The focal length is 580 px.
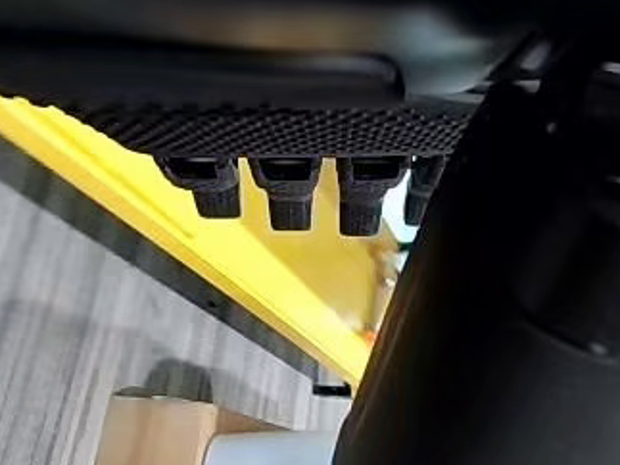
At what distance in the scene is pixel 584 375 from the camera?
0.168 feet

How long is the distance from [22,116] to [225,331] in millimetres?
717

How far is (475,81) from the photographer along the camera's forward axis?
0.06 metres

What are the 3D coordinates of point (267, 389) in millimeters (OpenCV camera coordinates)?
(-94, 368, 1341)

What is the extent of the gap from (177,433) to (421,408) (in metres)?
0.86

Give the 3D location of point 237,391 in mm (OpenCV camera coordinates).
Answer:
(-152, 341, 1231)

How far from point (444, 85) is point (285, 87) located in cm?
1.7

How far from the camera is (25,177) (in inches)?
31.59

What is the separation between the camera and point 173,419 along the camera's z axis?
2.812 feet

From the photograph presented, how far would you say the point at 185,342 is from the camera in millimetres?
1081

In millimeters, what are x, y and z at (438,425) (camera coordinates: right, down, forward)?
(14, 20, 59)

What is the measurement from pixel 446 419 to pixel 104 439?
943 mm

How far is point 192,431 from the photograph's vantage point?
2.744 feet

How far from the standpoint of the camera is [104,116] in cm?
8.1

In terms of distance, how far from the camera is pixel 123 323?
94.7 centimetres

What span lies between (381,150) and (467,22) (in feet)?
0.14

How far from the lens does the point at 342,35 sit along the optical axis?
5.9cm
